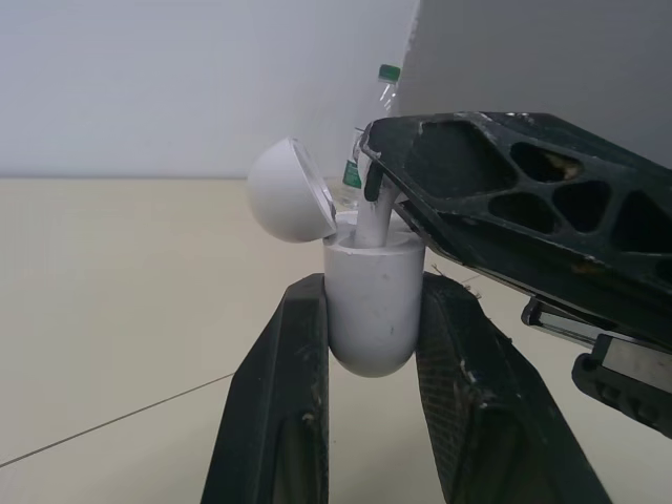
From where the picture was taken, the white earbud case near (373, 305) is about 7.7 centimeters away.
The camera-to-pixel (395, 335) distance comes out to 7.9 centimeters.
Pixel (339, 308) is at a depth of 8.0 centimeters.
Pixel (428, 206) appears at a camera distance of 6.6 centimeters.
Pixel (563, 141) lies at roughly 6.2 centimeters from the camera.
